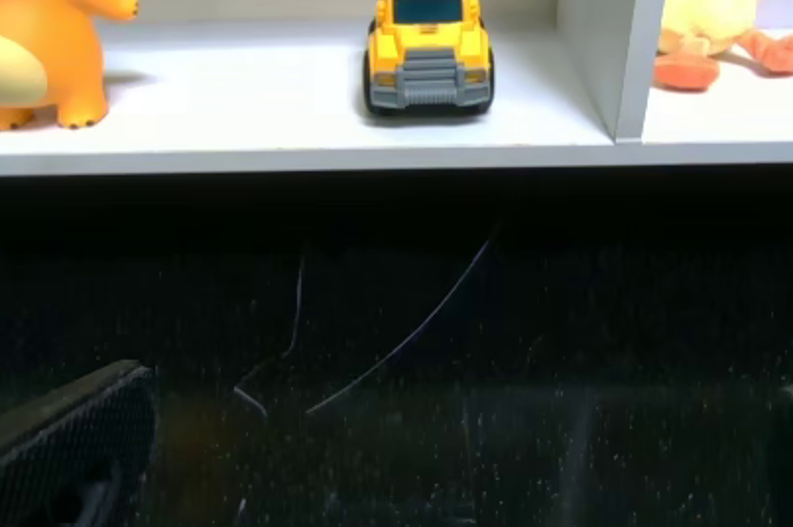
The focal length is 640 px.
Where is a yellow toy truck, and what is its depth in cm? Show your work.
Position in the image: (429, 52)
Endpoints: (370, 27), (485, 27)
Apparent size = 485 − 370 = 115 px
True size ≈ 5.3 cm
Depth = focal length × true size / apparent size = 640 × 5.3 / 115 = 29.5 cm
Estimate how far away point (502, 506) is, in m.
0.243
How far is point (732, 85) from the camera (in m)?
0.336
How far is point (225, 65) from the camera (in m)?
0.382
